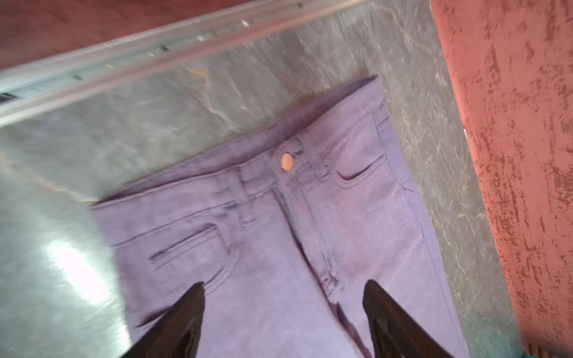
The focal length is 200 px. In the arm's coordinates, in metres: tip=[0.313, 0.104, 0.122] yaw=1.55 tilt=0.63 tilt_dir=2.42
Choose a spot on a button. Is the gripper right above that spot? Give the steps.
Button: at (287, 162)
Going straight down, the gripper lands at: (233, 233)
Error right in the image ~ 0.059 m
Error up in the image ~ 0.067 m
Image right, in the arm's axes = (cos(yaw), sin(yaw)) = (cos(1.55), sin(1.55)) = (0.021, 1.000)
Image up, in the arm's axes = (-sin(yaw), cos(yaw)) = (-1.000, 0.021)
Move = error right * image right + error up * image up = 0.059 * (0.021, 1.000) + 0.067 * (-1.000, 0.021) = (-0.066, 0.060) m
Goal = tip + move = (0.313, 0.104) + (-0.066, 0.060) = (0.247, 0.164) m
Length of the move = sqrt((-0.066)**2 + 0.060**2) = 0.089 m
Lined up (within 0.02 m)? 0.089 >= 0.02, so no
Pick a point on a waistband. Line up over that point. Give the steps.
Waistband: at (225, 174)
Going straight down, the gripper lands at: (233, 233)
Error right in the image ~ -0.007 m
Error up in the image ~ 0.055 m
Image right, in the arm's axes = (cos(yaw), sin(yaw)) = (cos(1.55), sin(1.55)) = (0.021, 1.000)
Image up, in the arm's axes = (-sin(yaw), cos(yaw)) = (-1.000, 0.021)
Move = error right * image right + error up * image up = -0.007 * (0.021, 1.000) + 0.055 * (-1.000, 0.021) = (-0.055, -0.006) m
Goal = tip + move = (0.313, 0.104) + (-0.055, -0.006) = (0.258, 0.098) m
Length of the move = sqrt((-0.055)**2 + (-0.006)**2) = 0.055 m
Lined up before moving (within 0.02 m)? 0.055 >= 0.02, so no
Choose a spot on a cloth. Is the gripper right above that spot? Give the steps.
Cloth: at (285, 239)
Going straight down, the gripper lands at: (233, 233)
Error right in the image ~ 0.055 m
Error up in the image ~ -0.011 m
Image right, in the arm's axes = (cos(yaw), sin(yaw)) = (cos(1.55), sin(1.55)) = (0.021, 1.000)
Image up, in the arm's axes = (-sin(yaw), cos(yaw)) = (-1.000, 0.021)
Move = error right * image right + error up * image up = 0.055 * (0.021, 1.000) + (-0.011) * (-1.000, 0.021) = (0.012, 0.055) m
Goal = tip + move = (0.313, 0.104) + (0.012, 0.055) = (0.325, 0.159) m
Length of the move = sqrt(0.012**2 + 0.055**2) = 0.056 m
Lined up (within 0.02 m)? 0.056 >= 0.02, so no
